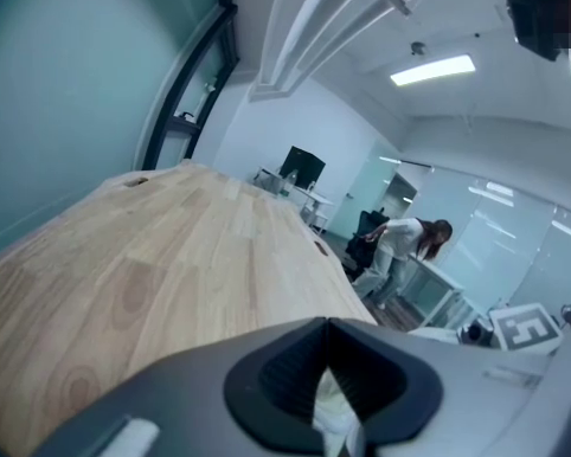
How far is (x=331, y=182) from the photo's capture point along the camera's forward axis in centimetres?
360.0

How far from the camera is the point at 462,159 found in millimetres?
2113

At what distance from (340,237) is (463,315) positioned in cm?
310.1

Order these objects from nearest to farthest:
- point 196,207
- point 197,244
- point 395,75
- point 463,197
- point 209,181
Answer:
1. point 197,244
2. point 196,207
3. point 209,181
4. point 395,75
5. point 463,197

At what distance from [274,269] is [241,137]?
123.20 inches

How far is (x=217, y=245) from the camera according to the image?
41.7 centimetres

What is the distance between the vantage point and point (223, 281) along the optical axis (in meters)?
0.321

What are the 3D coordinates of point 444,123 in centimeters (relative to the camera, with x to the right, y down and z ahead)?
(329.3, -234.4, 254.8)

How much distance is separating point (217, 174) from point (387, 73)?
12.284 ft

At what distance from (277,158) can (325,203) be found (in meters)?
1.379

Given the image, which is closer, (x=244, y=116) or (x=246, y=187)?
(x=246, y=187)

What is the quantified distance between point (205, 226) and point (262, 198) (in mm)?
602

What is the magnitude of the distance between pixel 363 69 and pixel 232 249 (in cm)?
415.8

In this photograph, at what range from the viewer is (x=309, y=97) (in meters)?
2.862

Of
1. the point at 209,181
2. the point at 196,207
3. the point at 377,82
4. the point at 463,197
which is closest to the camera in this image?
the point at 196,207

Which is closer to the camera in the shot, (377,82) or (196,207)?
(196,207)

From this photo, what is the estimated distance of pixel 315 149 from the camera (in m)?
3.275

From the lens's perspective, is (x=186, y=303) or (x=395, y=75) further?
(x=395, y=75)

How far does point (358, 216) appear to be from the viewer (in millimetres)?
4049

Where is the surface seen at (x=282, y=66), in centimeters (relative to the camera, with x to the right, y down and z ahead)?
(-15.0, -228.0, 205.2)

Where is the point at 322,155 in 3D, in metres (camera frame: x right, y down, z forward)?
(0.703, -1.458, 3.344)

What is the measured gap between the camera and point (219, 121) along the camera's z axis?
74.40 inches

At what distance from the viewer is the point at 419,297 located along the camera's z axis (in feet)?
7.378
